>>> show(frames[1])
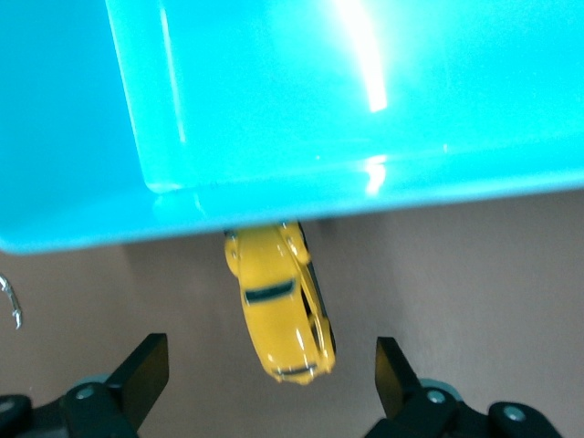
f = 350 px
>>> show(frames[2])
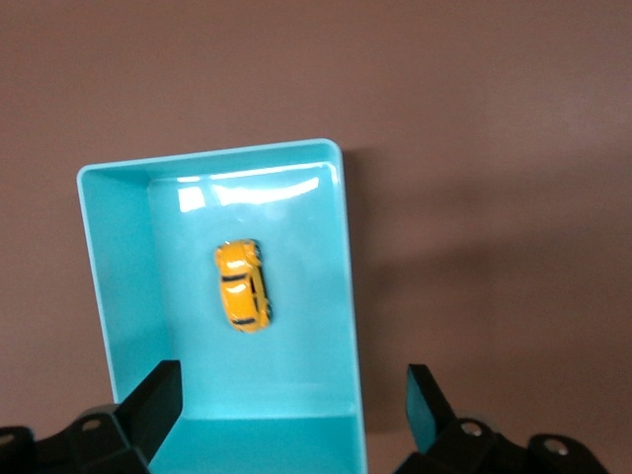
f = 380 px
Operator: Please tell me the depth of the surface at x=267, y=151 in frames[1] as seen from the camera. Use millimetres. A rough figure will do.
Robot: 212mm.
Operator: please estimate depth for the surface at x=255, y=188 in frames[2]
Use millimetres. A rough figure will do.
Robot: 433mm.
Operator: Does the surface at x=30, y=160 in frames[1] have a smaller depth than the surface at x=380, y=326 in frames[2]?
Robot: Yes.
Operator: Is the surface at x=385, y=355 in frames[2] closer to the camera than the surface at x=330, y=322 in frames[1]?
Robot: No.
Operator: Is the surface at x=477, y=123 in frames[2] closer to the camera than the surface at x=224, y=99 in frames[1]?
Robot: No.
